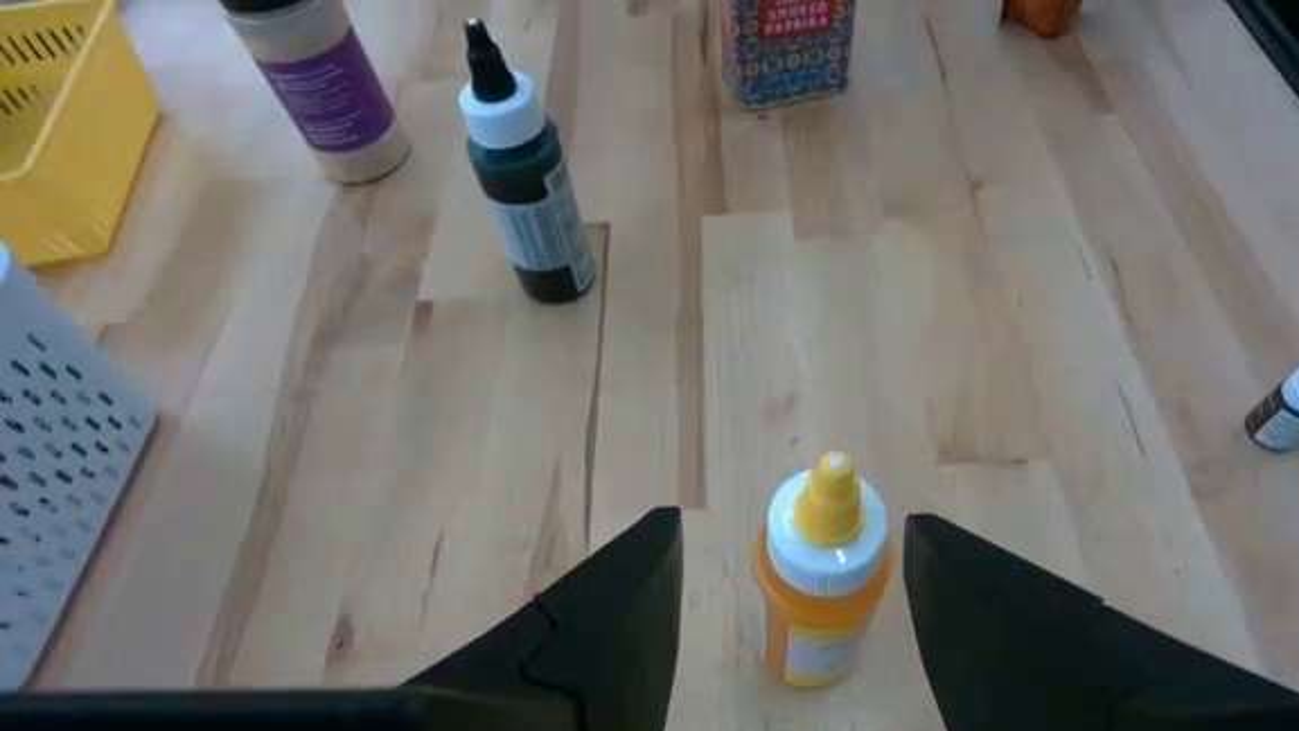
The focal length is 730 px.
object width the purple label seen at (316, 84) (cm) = 4.3
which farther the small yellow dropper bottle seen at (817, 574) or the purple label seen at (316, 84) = purple label
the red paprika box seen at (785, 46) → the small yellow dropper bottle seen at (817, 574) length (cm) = 30.8
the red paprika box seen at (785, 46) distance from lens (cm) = 37.3
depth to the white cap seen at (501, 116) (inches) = 9.9
